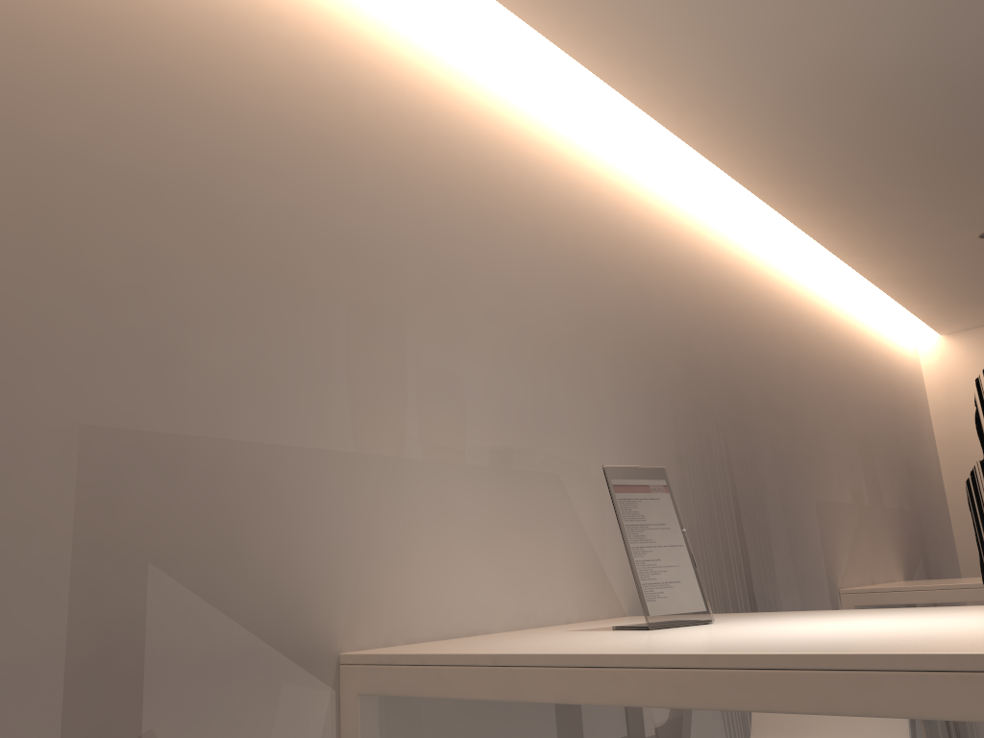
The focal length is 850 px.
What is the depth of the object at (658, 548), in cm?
176.0
